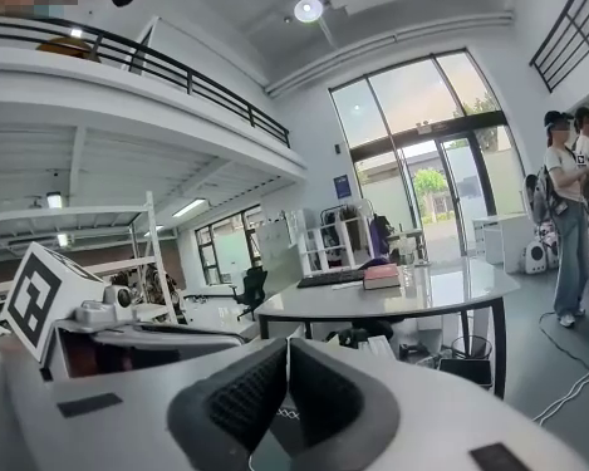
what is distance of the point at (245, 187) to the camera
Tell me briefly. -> Along the camera's viewing axis, the point at (245, 187) is 4.81 m out.
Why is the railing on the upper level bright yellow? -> It isn't yellow; the railing is black.
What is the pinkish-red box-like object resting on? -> It is resting on the glossy white table with dark legs.
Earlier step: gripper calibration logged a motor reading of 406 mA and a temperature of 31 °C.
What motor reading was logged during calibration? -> The logged motor reading was 406 mA.
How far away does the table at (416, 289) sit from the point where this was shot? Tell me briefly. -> The range from the camera to the table at (416, 289) is 0.73 m.
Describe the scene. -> This is a bright, high-ceilinged workspace with an upper level behind black railings and tall windows beside a glass door. A glossy table stands in the middle, with racks and an office chair further back. Two people stand at the right, and dark gripper fingers are in the foreground.
